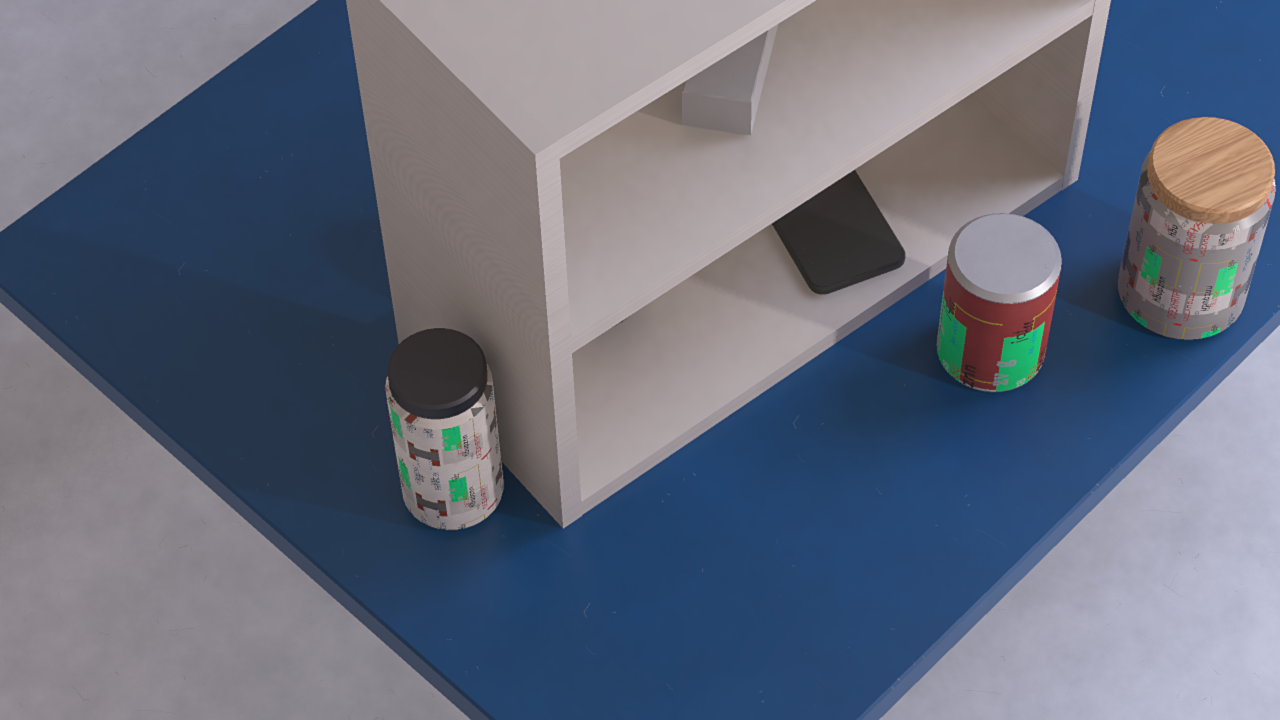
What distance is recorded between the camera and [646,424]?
1.812 metres

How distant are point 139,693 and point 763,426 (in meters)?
0.845

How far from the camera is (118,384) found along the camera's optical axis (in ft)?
6.092

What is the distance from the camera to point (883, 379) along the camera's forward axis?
1.849 metres

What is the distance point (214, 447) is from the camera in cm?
182.6

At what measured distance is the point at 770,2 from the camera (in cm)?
153.0

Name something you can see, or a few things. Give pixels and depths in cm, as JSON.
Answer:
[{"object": "jar", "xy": [1196, 228], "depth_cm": 176.2}]

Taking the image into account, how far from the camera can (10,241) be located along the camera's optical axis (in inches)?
75.98

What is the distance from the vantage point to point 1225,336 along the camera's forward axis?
6.119 feet

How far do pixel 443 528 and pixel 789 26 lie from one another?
1.309ft

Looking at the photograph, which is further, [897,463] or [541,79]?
[897,463]

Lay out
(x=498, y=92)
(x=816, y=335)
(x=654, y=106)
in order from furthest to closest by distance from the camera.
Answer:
(x=816, y=335) > (x=654, y=106) > (x=498, y=92)

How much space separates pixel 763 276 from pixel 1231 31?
1.404 feet

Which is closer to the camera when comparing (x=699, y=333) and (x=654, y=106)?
(x=654, y=106)

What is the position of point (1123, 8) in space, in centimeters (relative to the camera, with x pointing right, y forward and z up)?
(36.4, 204.1, 26.5)

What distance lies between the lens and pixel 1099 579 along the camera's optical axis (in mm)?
2484

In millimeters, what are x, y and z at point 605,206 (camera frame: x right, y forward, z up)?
(-21, 1684, 95)

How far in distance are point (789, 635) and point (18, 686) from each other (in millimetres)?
968
